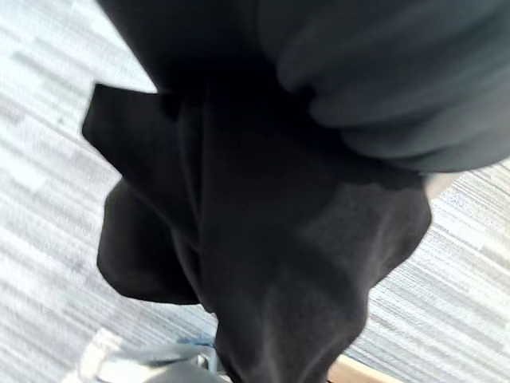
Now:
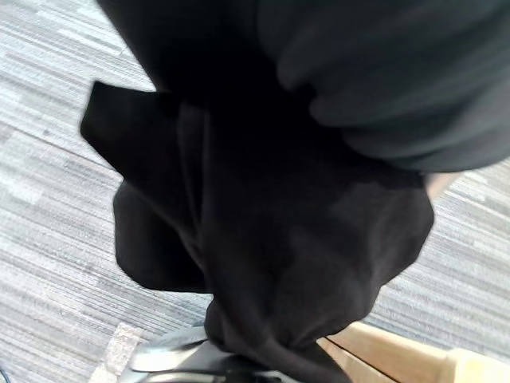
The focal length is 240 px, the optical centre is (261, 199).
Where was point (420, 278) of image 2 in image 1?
[414, 320]
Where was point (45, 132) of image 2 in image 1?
[59, 121]
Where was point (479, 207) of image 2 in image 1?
[476, 254]
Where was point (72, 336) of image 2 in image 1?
[48, 336]
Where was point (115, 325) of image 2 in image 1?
[95, 331]
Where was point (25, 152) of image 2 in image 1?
[35, 138]
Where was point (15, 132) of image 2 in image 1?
[30, 115]
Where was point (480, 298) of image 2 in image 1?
[472, 347]
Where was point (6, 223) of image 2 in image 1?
[2, 206]
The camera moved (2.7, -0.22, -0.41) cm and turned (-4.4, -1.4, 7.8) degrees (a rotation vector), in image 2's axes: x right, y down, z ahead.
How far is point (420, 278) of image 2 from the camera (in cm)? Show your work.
In image 1: (414, 320)
Lens distortion: small
Without the rotation = (414, 320) rotated by (4.4, 1.4, -7.8) degrees = (431, 278)
Disparity in x = 431 − 420 = 11 px
Pixels from centre = 431 − 261 = 170 px
Depth = (focal length × move right − pixels from centre × move ahead) ÷ disparity = (240 × 2.7 − 170 × (-0.41)) ÷ 11 = (648 − (-69.7)) ÷ 11 = 717.7 ÷ 11 = 65.2 cm
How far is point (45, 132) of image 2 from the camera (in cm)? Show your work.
In image 1: (59, 121)
Lens distortion: small
Without the rotation = (59, 121) rotated by (4.4, 1.4, -7.8) degrees = (54, 130)
Disparity in x = 54 − 45 = 9 px, too small to triangulate
Depth by eye ≈ 60.9 cm
